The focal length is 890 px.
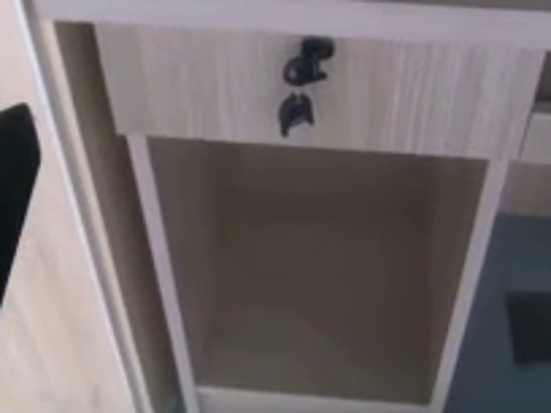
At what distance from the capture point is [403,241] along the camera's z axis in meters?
1.057

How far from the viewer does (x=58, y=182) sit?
64.0cm

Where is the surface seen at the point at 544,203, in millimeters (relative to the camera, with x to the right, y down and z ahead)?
(366, -3, 1187)

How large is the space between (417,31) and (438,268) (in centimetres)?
41.7

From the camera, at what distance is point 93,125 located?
2.079ft

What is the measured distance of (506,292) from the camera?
1134 millimetres

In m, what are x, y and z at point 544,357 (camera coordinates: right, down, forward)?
(0.332, 0.186, 1.085)

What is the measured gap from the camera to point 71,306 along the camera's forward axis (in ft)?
2.513

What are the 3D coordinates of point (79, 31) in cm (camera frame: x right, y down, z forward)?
(-12.7, -11.5, 57.6)

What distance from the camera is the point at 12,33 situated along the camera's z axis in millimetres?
534

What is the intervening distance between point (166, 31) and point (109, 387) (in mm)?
455

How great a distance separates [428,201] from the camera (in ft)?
3.562

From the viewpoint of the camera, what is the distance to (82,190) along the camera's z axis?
65.0 centimetres

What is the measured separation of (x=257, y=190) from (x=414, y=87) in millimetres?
544

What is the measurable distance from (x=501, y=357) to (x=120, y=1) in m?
0.752

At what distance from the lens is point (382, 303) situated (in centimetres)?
100.9
